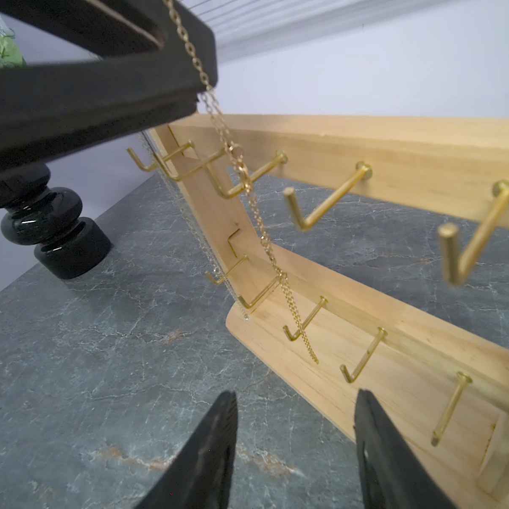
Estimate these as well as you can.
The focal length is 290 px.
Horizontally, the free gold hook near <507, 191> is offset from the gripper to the right.
